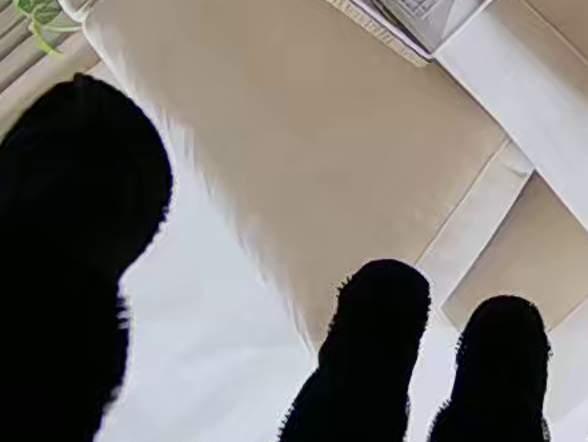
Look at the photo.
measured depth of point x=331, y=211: 0.571 m
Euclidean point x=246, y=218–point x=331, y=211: 0.069 m
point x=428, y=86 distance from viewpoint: 0.559 m
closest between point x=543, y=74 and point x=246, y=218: point x=543, y=74
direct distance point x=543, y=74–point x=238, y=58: 0.251 m
